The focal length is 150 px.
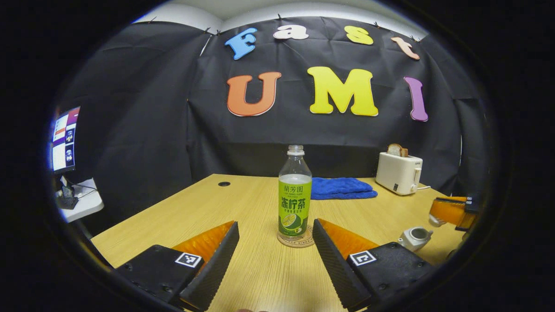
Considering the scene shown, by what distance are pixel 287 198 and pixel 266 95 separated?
1.883 feet

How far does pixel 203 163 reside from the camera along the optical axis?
28.55 inches

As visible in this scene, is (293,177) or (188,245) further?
(293,177)

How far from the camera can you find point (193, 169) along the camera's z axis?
0.72 metres

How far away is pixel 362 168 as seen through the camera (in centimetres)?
59.4

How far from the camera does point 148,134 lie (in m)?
0.51

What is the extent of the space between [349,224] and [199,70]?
3.603 feet

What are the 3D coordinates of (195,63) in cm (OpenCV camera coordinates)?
(-53.3, -70.7, 68.6)

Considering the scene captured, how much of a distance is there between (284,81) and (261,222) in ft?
2.09

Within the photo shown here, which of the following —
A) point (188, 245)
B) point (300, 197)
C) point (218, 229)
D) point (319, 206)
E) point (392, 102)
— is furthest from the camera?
point (392, 102)

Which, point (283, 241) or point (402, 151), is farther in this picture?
point (402, 151)

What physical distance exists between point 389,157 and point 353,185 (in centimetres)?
20.2

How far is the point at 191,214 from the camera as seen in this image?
305 mm

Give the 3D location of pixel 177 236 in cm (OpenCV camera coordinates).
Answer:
(-20.3, 18.4, 20.8)

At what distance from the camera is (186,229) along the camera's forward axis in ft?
0.79

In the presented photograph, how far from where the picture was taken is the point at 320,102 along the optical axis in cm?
57.8

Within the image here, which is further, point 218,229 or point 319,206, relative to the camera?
point 319,206

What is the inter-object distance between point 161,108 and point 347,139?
0.92m

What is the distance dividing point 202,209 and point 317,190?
14.12 inches

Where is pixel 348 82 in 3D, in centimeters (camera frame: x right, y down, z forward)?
(32.4, -38.3, 54.8)

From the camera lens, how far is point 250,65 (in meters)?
0.65

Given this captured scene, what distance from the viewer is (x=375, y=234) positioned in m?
0.22

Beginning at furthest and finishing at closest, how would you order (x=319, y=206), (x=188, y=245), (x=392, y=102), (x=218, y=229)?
(x=392, y=102), (x=319, y=206), (x=218, y=229), (x=188, y=245)
